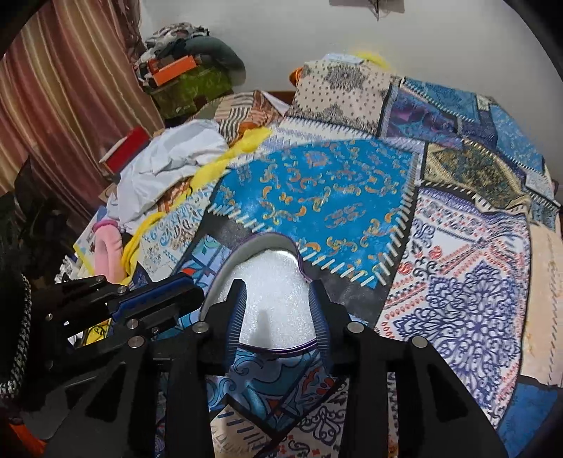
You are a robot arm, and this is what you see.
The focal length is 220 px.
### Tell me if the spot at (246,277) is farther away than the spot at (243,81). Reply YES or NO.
NO

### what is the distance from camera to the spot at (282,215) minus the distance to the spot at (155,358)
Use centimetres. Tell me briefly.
The spot at (282,215) is 16.6 centimetres farther back.

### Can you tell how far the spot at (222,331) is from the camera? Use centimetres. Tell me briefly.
Maybe 7.9 centimetres.

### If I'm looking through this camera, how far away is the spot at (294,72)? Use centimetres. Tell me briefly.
About 52.0 centimetres.

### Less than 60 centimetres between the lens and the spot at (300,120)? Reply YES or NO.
YES

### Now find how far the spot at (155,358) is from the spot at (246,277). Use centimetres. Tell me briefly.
Somewhere around 12.1 centimetres.

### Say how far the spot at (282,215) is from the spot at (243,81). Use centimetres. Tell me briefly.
That's roughly 163.9 centimetres.

